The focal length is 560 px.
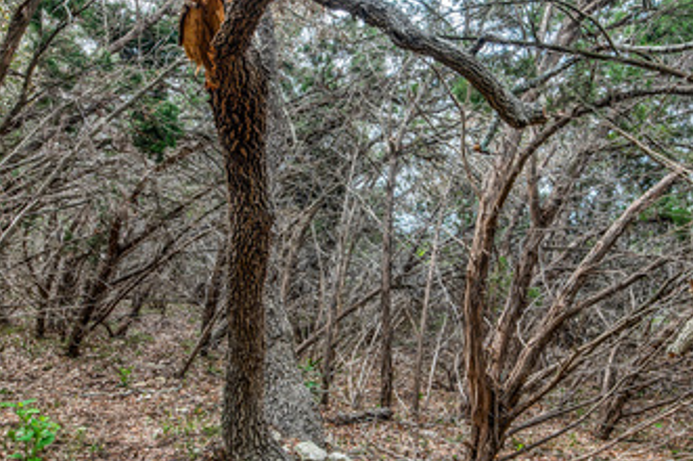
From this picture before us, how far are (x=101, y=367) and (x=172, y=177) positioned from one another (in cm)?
283

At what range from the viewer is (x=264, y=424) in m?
4.38

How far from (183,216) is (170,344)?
2552 mm

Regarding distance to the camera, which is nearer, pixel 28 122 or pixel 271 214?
pixel 271 214

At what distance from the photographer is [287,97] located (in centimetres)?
822

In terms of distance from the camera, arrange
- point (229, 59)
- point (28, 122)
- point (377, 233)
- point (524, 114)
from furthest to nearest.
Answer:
point (377, 233) > point (28, 122) > point (229, 59) > point (524, 114)

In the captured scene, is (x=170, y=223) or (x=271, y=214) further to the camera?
(x=170, y=223)

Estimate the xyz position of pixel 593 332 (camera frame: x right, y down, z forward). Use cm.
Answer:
(387, 158, 819)

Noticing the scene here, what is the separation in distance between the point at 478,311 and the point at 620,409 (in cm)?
316

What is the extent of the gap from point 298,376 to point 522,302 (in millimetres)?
2263

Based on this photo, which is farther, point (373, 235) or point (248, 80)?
point (373, 235)

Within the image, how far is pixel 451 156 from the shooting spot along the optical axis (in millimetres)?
6914

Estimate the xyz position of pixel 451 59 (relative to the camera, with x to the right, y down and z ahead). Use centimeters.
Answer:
(50, -78, 254)

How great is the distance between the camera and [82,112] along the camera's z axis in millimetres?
4899

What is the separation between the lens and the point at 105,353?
352 inches

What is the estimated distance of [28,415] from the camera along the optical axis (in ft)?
15.9

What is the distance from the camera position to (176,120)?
703cm

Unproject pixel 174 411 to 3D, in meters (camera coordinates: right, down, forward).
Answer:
(-1.86, 2.03, 6.41)

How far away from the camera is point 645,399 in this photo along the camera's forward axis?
680 centimetres

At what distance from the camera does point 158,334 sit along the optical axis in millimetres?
11162

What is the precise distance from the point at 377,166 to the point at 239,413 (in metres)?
3.64

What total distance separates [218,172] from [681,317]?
19.1 ft

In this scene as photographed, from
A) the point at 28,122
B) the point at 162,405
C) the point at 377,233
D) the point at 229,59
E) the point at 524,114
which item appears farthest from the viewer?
the point at 377,233
